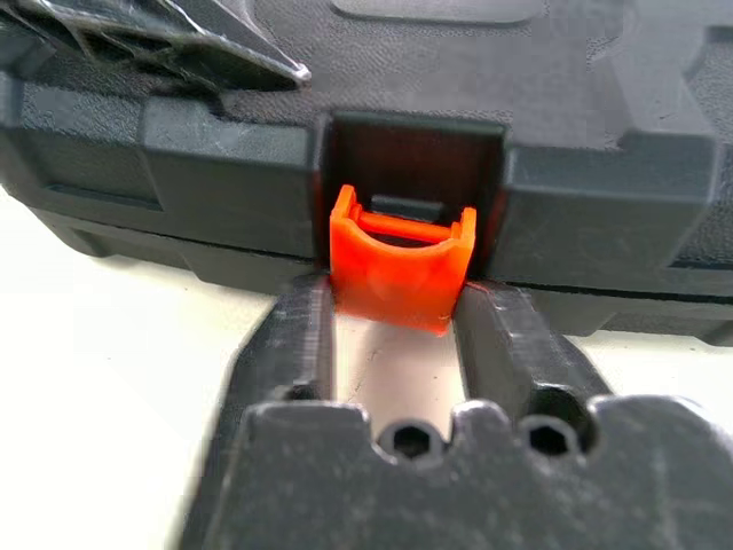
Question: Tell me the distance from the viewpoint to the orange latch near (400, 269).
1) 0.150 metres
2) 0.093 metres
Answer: 2

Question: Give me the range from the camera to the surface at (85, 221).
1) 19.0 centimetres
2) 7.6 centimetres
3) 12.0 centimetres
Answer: 3

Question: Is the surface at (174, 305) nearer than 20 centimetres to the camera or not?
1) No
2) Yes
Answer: 2

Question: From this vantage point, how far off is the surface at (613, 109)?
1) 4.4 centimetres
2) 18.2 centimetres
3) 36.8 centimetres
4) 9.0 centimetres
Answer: 4

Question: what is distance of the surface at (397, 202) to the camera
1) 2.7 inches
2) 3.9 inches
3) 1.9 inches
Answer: 2

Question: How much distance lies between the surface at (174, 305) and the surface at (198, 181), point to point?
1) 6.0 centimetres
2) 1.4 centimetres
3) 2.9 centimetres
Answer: 1

